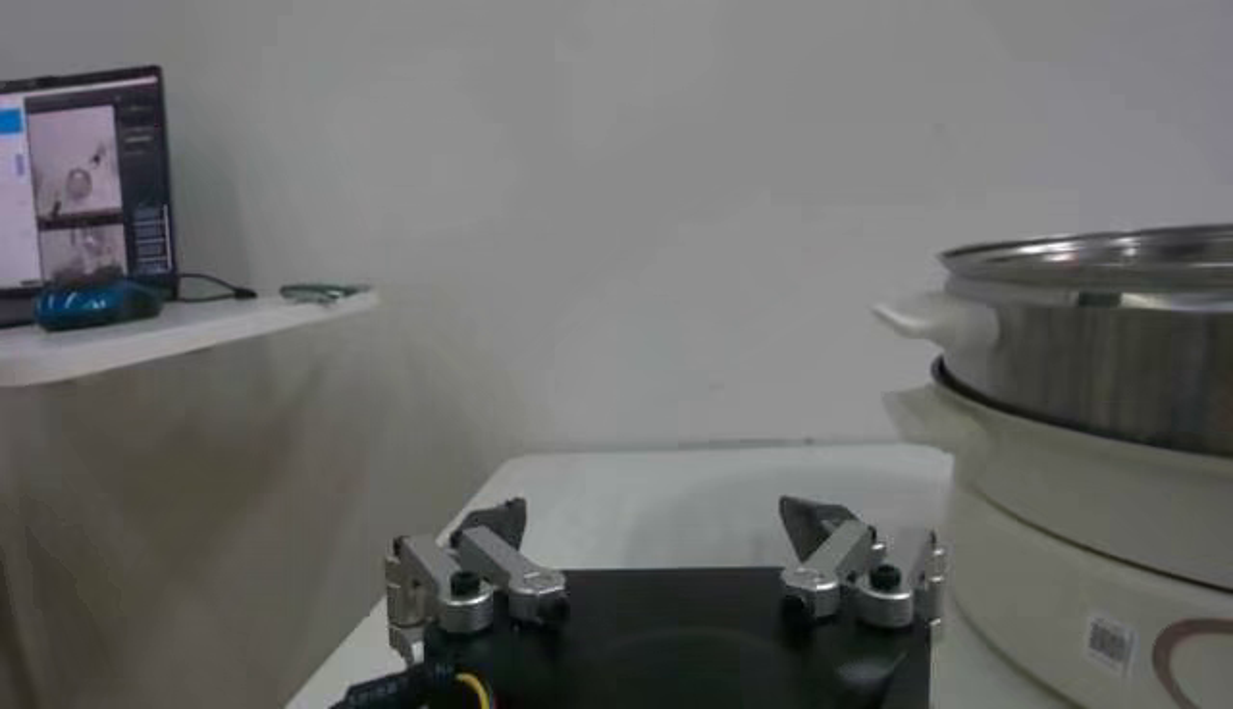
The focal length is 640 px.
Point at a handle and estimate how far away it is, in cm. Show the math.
Pixel: (939, 318)
Endpoints: (887, 304), (997, 338)
Apparent size = √((997 - 887)² + (338 - 304)²) = 115 px
True size ≈ 6.2 cm
Depth = focal length × true size / apparent size = 640 × 6.2 / 115 = 34.5 cm
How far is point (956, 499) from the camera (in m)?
0.38
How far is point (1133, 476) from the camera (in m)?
0.27
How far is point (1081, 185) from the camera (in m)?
0.61
